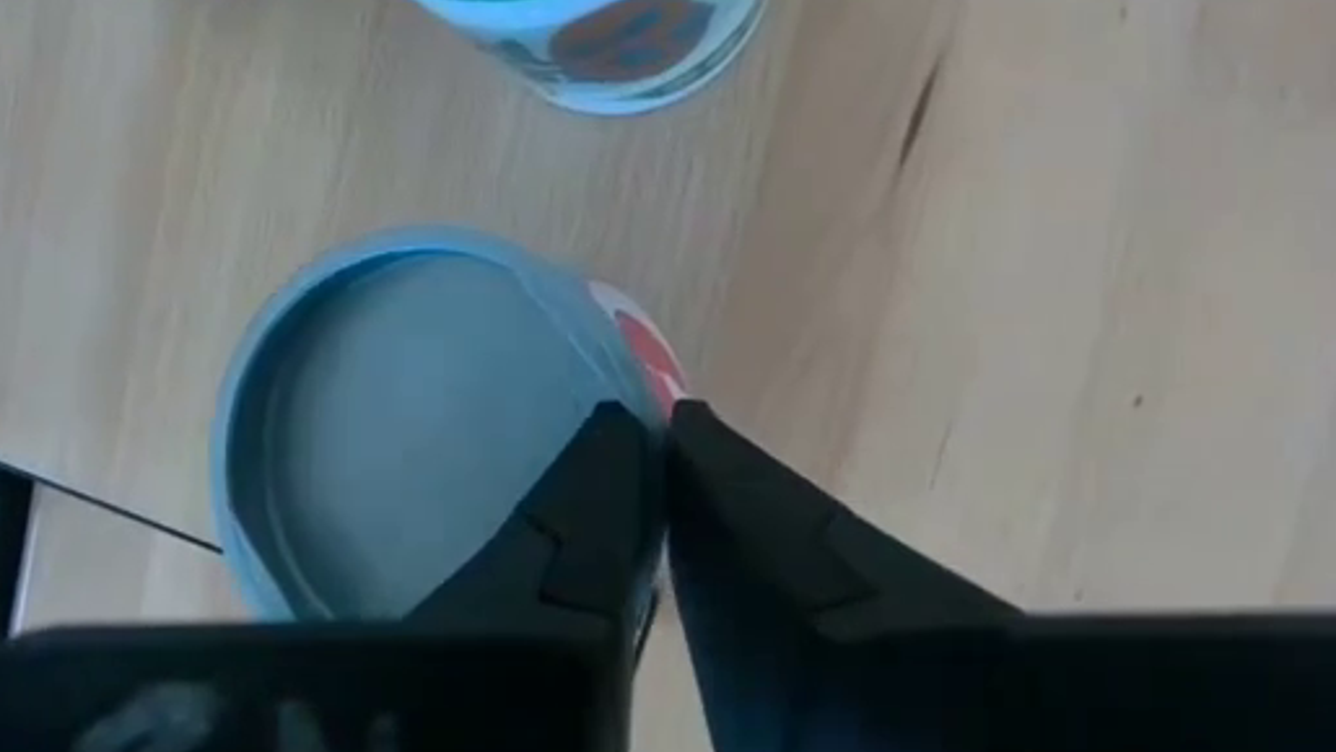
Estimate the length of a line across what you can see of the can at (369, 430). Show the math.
True size ≈ 6.4 cm
Edges: (217, 535), (590, 280)
Size in the image = √((590 − 217)² + (535 − 280)²) = 452 px
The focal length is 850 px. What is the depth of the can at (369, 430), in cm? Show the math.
Depth = focal length × true size / size in the image = 850 × 6.4 / 452 = 12.0 cm
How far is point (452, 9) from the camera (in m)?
0.10
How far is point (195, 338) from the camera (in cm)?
19.7
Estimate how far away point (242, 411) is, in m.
0.12
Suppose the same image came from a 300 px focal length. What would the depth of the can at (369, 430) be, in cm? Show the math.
Depth = focal length × true size / size in the image = 300 × 6.4 / 452 = 4.2 cm
